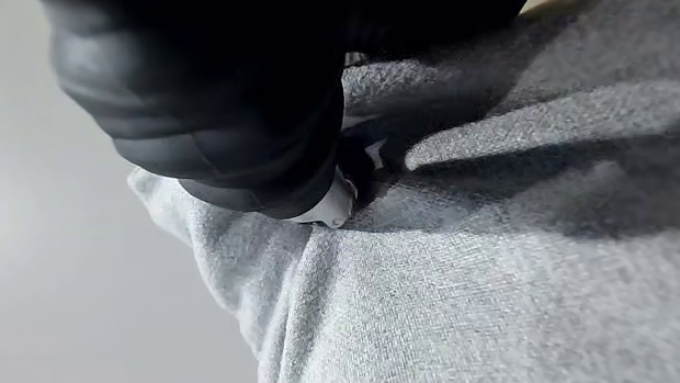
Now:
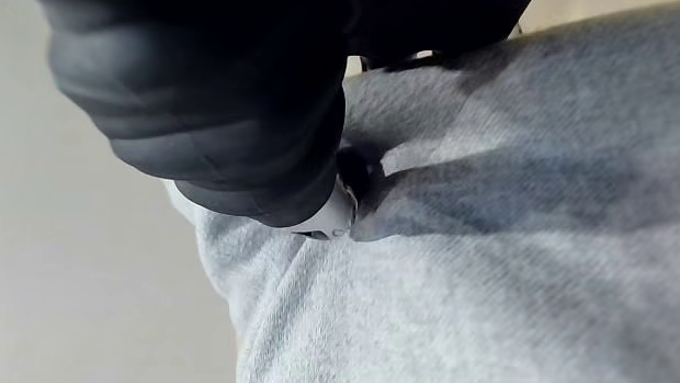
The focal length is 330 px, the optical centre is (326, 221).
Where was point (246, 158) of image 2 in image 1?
on the gripper
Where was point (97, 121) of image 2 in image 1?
on the gripper
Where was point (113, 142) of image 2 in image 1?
on the gripper
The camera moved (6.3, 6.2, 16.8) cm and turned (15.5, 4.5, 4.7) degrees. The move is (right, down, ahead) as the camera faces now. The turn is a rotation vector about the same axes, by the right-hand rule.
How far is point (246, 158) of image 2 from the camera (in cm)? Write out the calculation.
Same point in image 1: it moves with the camera, so can't triangulate
Depth ~ 6.7 cm
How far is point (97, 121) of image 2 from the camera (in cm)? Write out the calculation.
Same point in image 1: it moves with the camera, so can't triangulate
Depth ~ 6.0 cm
